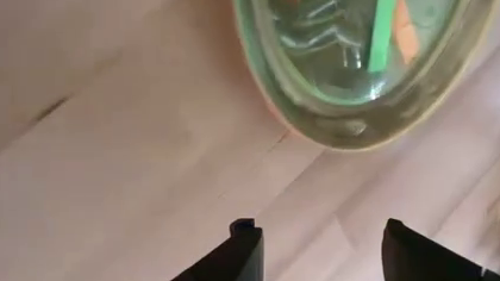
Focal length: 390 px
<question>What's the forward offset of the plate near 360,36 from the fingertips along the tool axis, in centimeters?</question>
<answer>Around 7.1 cm.</answer>
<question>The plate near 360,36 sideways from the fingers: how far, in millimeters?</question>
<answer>Right by 17 mm.</answer>
